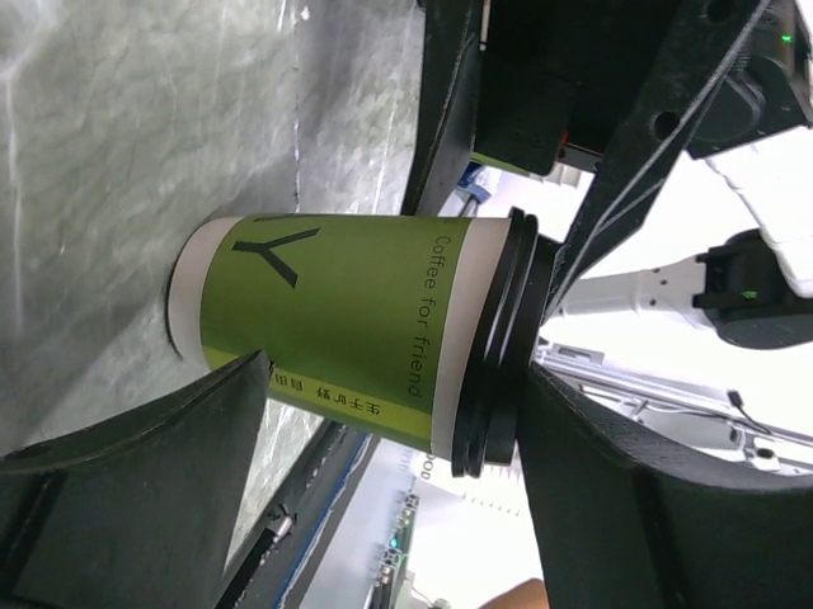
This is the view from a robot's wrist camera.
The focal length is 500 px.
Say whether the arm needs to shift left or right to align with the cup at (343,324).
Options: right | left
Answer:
left
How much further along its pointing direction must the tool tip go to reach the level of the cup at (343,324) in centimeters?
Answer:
0.7 cm.
